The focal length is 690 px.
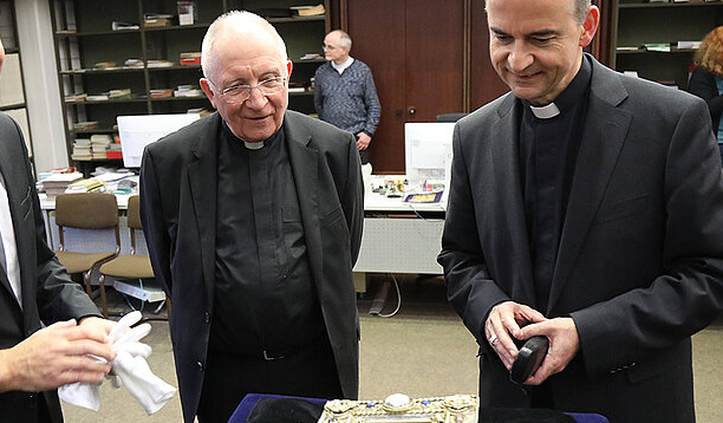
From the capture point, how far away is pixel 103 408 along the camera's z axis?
3365 mm

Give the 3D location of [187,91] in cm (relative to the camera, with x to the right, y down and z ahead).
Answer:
(-183, -126, 712)

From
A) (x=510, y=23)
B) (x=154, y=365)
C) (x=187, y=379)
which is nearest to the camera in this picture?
(x=510, y=23)

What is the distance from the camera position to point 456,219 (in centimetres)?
171

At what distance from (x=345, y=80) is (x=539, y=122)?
194 inches

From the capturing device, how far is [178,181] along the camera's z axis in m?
1.88

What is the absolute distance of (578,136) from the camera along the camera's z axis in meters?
1.50

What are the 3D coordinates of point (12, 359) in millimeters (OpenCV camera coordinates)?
(-558, 237, 1055)

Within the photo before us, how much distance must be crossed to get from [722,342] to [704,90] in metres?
2.39

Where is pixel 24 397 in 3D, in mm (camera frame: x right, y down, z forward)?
(-629, 347, 1231)

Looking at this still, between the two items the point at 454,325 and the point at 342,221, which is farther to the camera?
the point at 454,325

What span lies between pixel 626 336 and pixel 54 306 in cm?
117

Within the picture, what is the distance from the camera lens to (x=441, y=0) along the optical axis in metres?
6.77

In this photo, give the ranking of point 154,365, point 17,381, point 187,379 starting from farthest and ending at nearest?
point 154,365
point 187,379
point 17,381

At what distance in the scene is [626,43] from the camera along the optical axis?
7074 mm

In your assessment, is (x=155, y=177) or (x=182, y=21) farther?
(x=182, y=21)

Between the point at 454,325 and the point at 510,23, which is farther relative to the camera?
the point at 454,325

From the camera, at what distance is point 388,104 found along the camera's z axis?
7.10 metres

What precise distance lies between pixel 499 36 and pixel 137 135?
359 cm

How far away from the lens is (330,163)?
198 centimetres

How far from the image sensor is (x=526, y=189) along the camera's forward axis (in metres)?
1.56

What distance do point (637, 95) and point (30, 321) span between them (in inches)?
50.9

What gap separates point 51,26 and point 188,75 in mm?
1534
